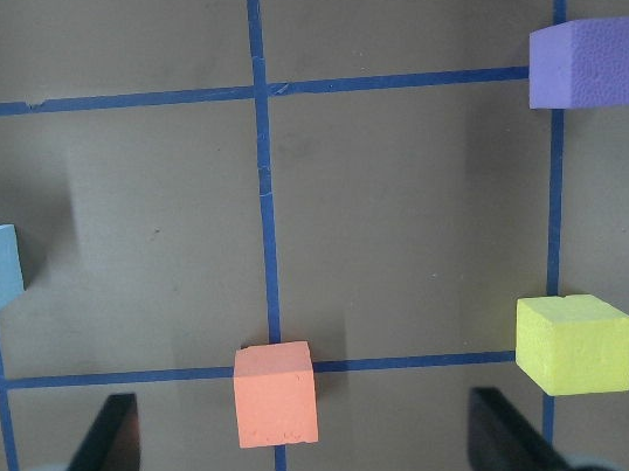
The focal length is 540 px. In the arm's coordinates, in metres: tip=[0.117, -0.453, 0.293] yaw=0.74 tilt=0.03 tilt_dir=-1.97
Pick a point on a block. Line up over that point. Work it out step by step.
Block: pixel (274, 375)
Going straight down, the gripper lands at: (284, 239)
Offset right in the image ≈ -0.010 m
Offset up in the image ≈ -0.094 m
Image right, in the arm's axes = (cos(yaw), sin(yaw)) = (cos(0.74), sin(0.74)) = (0.738, 0.674)
Image up, in the arm's axes = (-sin(yaw), cos(yaw)) = (-0.674, 0.738)
Move = offset right * image right + offset up * image up = -0.010 * (0.738, 0.674) + (-0.094) * (-0.674, 0.738) = (0.056, -0.076) m
New position = tip + move = (0.117, -0.453) + (0.056, -0.076) = (0.173, -0.529) m
Distance to move = sqrt(0.056^2 + (-0.076)^2) = 0.094 m
Lined up already (within 0.02 m)? 0.094 >= 0.02, so no
